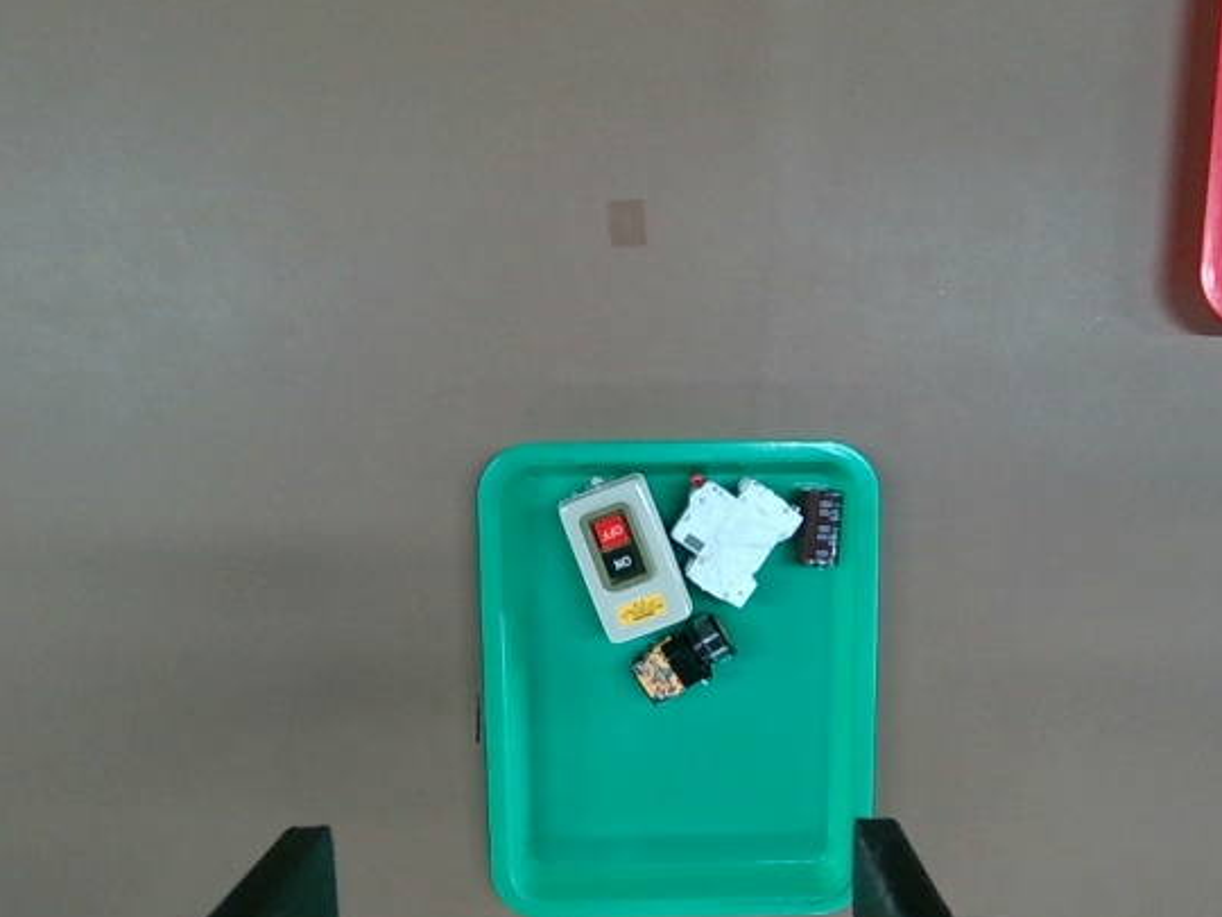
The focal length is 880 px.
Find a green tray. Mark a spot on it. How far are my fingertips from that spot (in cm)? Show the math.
Where the fingertips would meet: at (599, 839), depth ≈ 16.4 cm
Green tray: at (709, 802), depth ≈ 62.7 cm
Ahead = object depth - fingertip depth = 62.7 - 16.4 = 46.3 cm
Right of the fingertips ≈ 5.0 cm
Down from the fingertips ≈ 14.9 cm
Total distance = √(ahead² + right² + down²) = √(46.3² + 5.0² + 14.9²) = 48.9 cm
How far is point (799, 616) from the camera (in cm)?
61.0
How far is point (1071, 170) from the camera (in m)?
0.576
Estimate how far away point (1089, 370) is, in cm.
59.3
